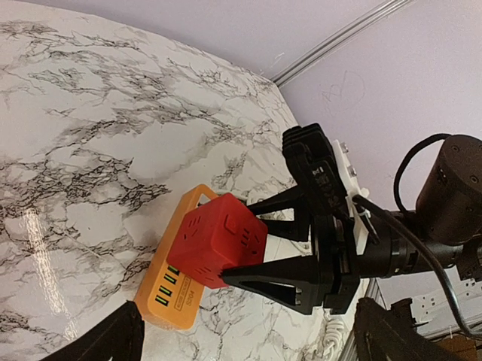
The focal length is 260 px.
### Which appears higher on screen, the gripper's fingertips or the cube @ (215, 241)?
The cube @ (215, 241).

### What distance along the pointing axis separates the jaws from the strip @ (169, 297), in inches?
2.9 in.

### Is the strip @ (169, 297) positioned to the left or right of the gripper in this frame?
Left.

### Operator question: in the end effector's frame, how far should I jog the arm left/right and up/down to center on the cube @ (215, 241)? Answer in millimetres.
Left by 23 mm, down by 24 mm.

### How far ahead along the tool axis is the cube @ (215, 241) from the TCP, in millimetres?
85 mm.

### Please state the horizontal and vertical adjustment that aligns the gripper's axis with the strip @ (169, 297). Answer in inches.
Left by 2.6 in, down by 3.1 in.

